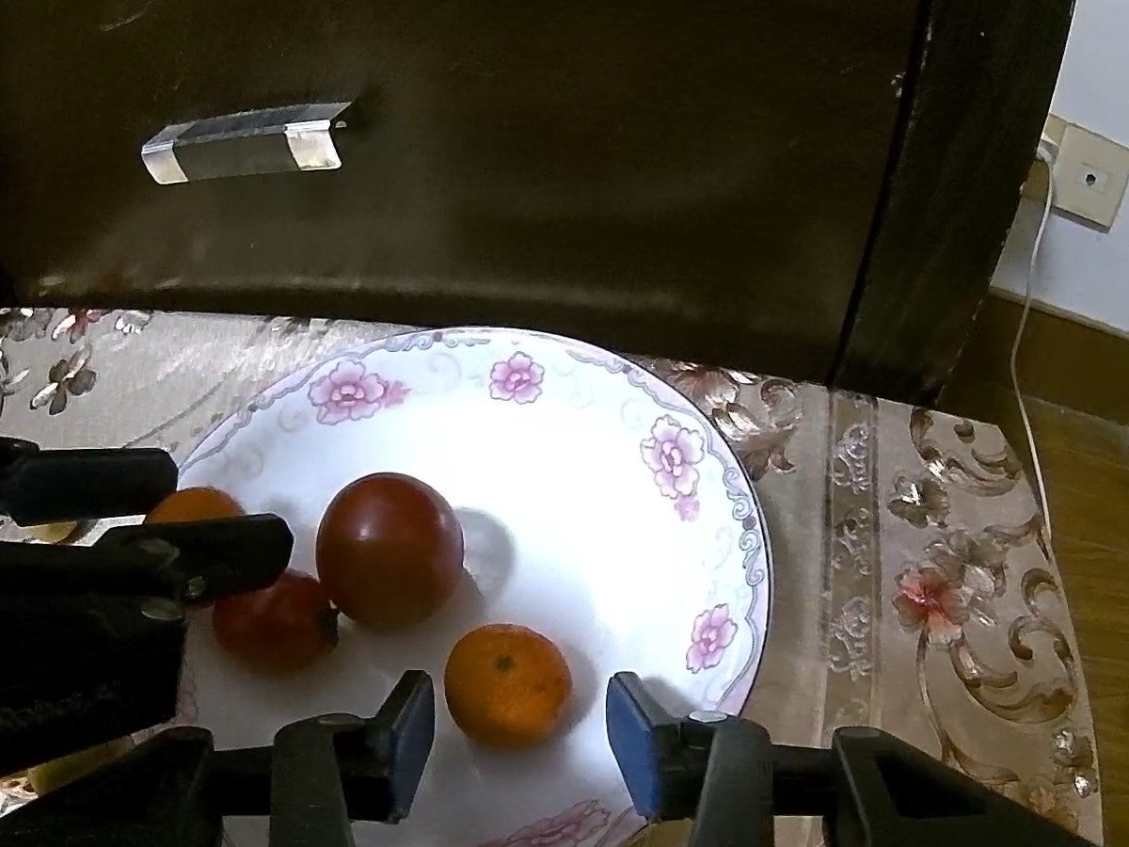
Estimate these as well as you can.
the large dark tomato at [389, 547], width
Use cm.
3.9 cm or so.
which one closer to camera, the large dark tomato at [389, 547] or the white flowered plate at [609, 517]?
The large dark tomato is closer.
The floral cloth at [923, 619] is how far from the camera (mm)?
Looks like 189 mm.
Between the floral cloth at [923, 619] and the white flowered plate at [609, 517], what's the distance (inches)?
It's about 4.1 in.
